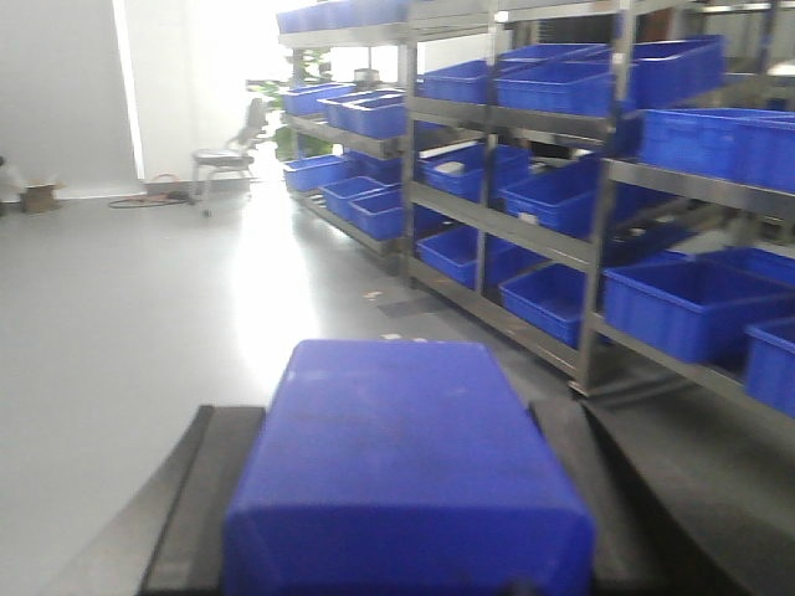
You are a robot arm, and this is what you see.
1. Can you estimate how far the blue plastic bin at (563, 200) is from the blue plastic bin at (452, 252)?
Best guess: 73 cm.
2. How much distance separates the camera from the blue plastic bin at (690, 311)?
About 151 cm.
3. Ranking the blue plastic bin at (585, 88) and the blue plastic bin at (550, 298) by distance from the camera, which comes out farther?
The blue plastic bin at (550, 298) is farther.
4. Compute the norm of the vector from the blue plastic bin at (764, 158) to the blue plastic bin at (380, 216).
Roughly 190 cm in a straight line.
